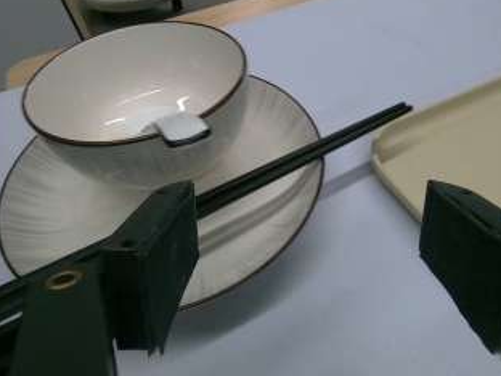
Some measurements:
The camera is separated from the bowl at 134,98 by 22.7 centimetres.
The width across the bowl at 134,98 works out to 11.3 centimetres.
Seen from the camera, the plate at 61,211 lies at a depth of 20.8 centimetres.
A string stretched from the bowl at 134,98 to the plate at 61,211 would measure 8.3 centimetres.
